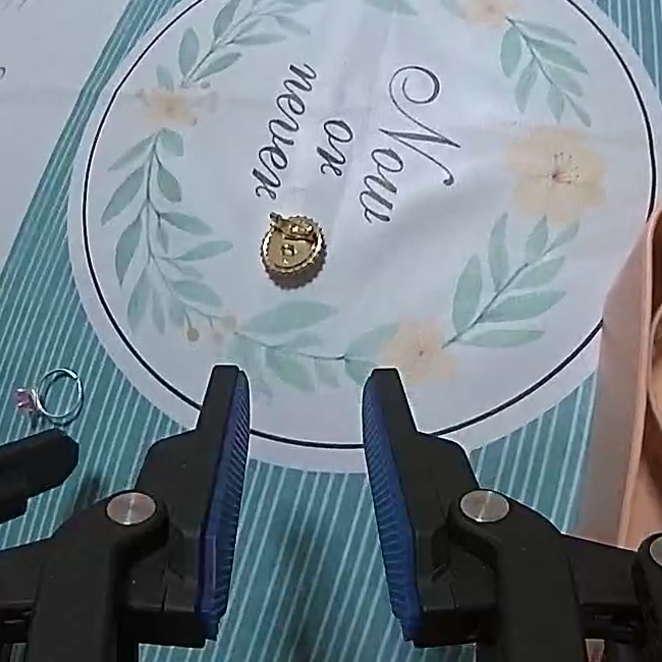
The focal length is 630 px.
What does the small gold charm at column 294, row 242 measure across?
0.8 inches
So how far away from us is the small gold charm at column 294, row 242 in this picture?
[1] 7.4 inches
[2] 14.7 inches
1
